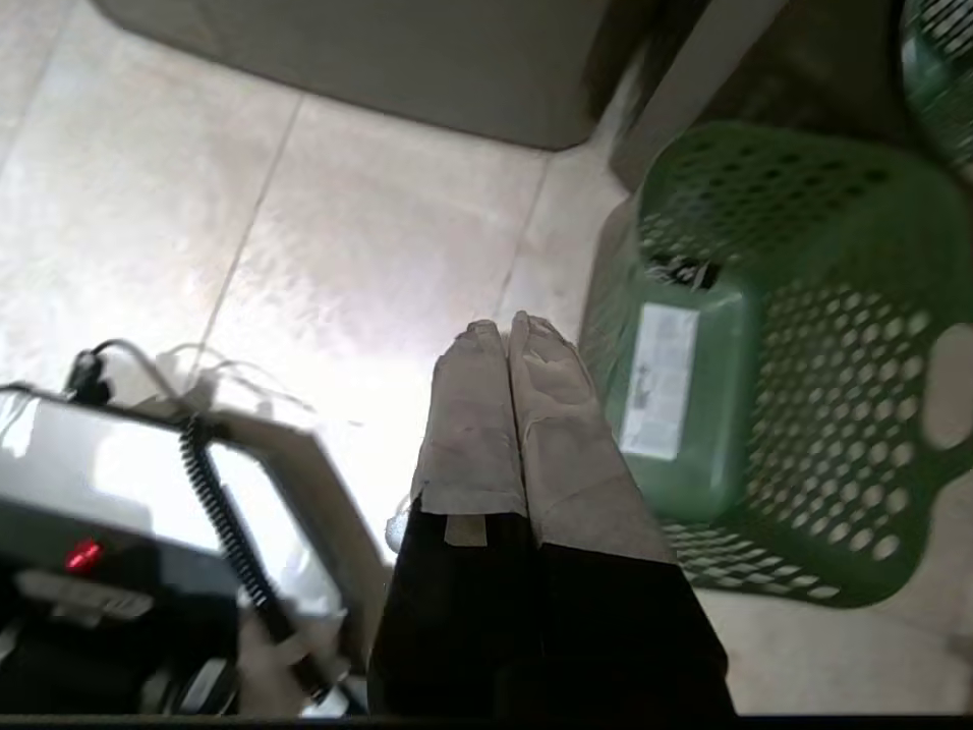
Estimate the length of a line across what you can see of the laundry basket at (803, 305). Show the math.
True size ≈ 40.6 cm
Edges: (756, 594), (832, 137)
Apparent size = √((832 − 756)² + (594 − 137)²) = 463 px
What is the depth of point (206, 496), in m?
0.572
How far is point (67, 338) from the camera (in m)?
0.871
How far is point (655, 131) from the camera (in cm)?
74.3
